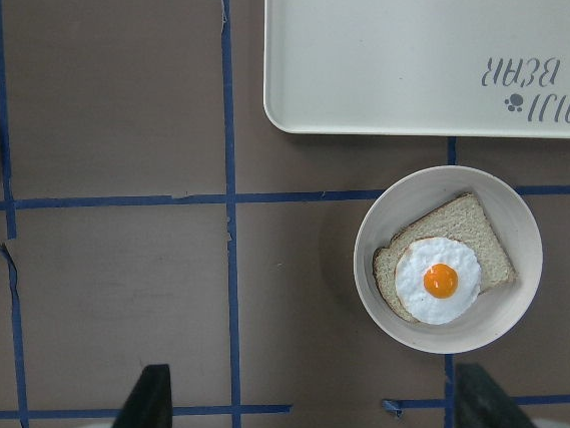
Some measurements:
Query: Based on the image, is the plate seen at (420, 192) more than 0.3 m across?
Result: nope
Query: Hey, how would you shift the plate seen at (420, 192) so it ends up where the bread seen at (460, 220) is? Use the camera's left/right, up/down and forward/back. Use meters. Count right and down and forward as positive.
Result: (+0.041, +0.028, -0.002)
